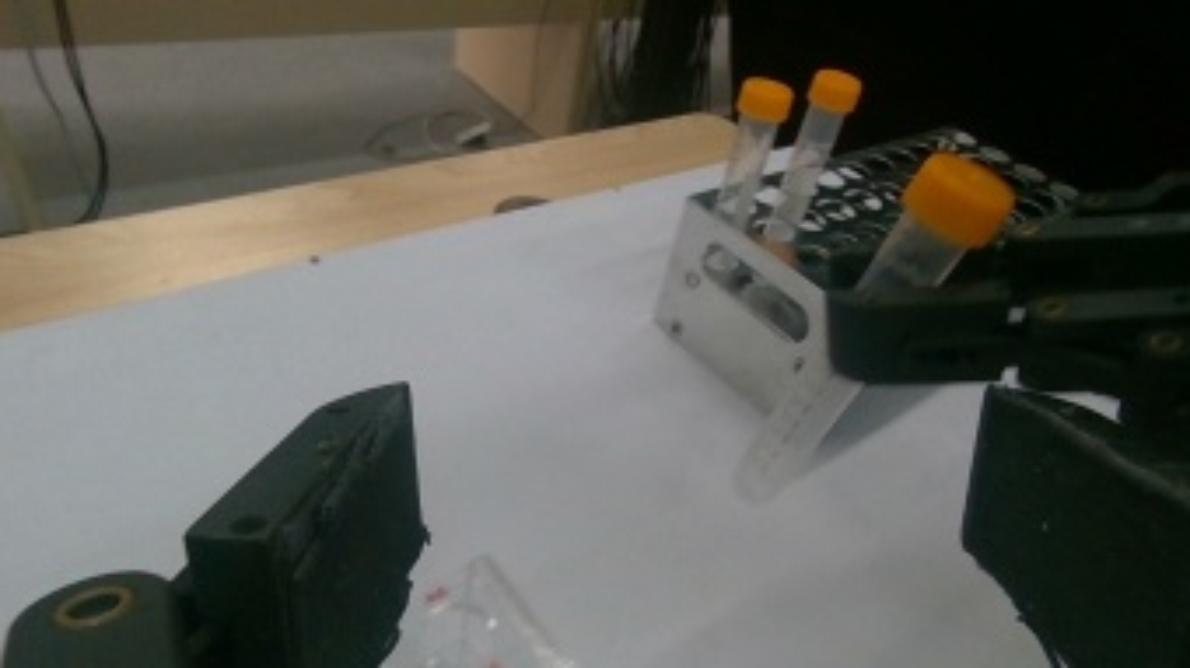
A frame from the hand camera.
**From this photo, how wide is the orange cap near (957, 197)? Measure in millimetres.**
about 21 mm

